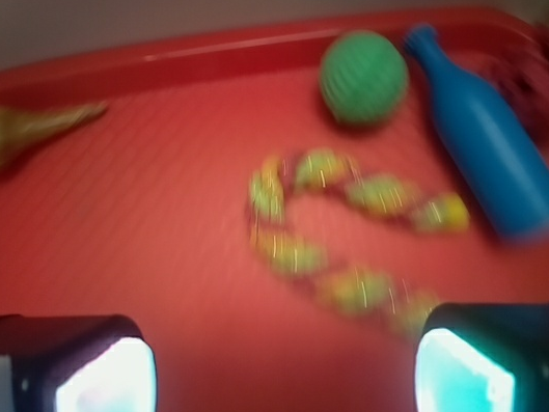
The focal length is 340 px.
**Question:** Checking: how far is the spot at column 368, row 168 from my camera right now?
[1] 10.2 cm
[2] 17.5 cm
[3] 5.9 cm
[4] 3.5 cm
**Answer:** [2]

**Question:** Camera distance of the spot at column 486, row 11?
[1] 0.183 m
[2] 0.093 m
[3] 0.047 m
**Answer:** [1]

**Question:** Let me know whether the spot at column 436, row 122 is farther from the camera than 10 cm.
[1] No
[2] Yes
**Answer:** [2]

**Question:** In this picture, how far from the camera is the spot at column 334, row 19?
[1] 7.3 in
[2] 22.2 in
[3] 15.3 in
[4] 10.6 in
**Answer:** [1]

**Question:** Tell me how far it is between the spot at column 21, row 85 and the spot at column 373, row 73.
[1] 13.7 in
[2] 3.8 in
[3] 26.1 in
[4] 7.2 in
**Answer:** [4]

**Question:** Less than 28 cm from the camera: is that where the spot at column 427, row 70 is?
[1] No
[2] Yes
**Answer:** [2]

